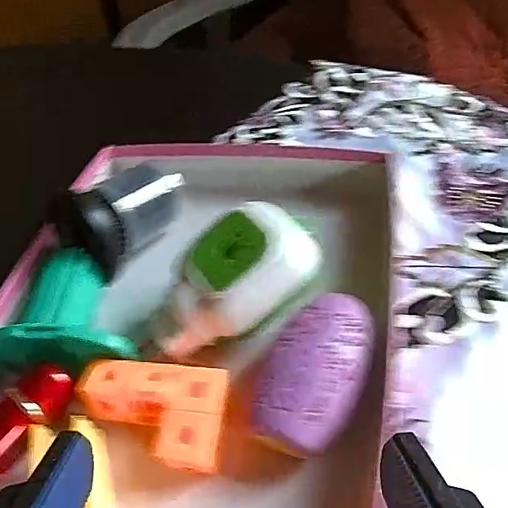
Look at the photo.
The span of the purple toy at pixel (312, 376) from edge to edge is 3.9 centimeters.
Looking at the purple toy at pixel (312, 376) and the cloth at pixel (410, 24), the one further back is the cloth.
